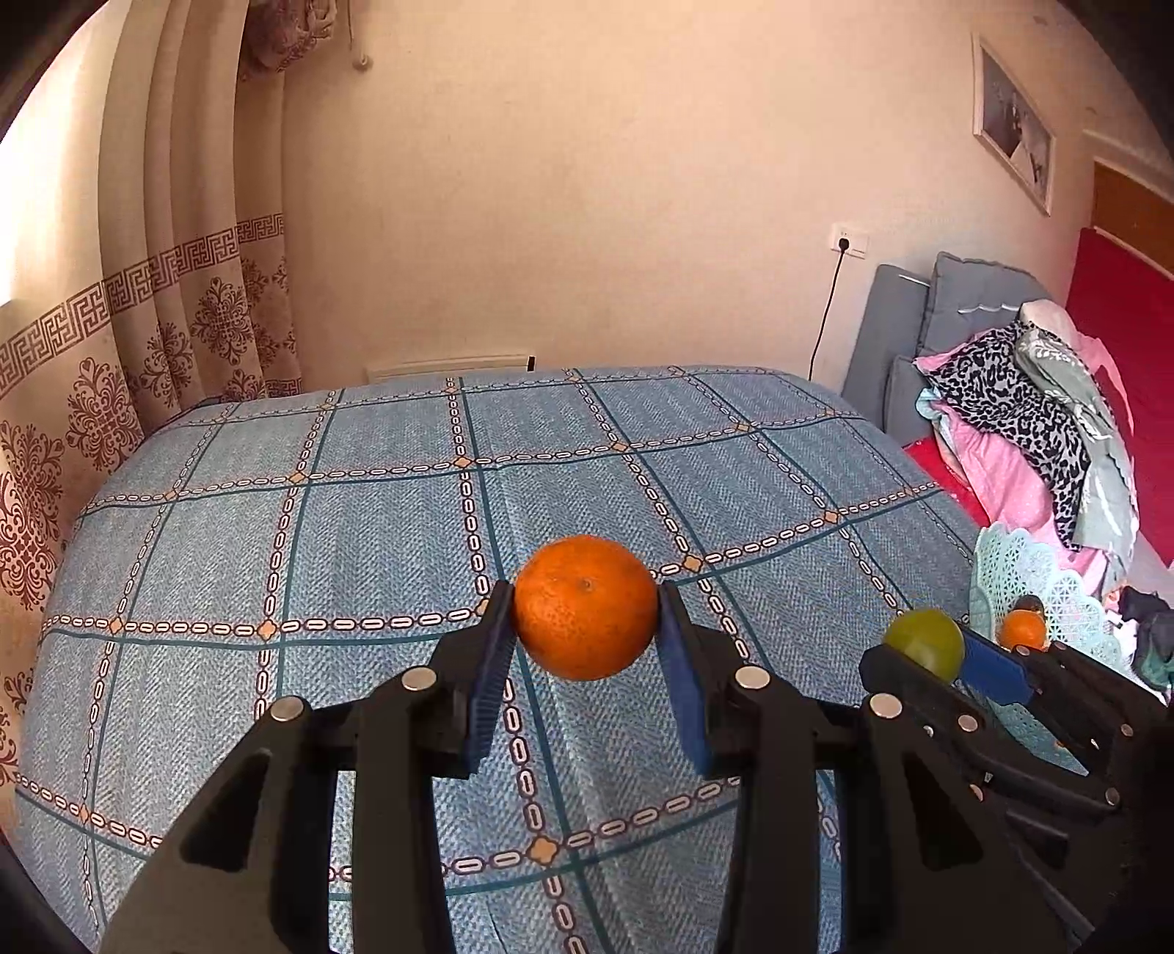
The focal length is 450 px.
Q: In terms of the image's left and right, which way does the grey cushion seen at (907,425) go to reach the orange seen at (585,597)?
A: left
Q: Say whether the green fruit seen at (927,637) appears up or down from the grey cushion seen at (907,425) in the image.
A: down
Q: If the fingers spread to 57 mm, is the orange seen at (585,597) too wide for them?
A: no
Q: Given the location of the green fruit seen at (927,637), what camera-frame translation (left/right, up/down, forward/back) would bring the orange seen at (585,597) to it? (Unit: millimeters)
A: 115 right, 24 down and 5 forward
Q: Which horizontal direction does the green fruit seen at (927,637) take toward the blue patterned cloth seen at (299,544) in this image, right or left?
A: left
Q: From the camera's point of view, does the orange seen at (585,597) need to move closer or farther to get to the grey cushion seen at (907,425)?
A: farther
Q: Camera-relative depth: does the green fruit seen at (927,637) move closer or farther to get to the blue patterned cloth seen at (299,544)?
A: farther
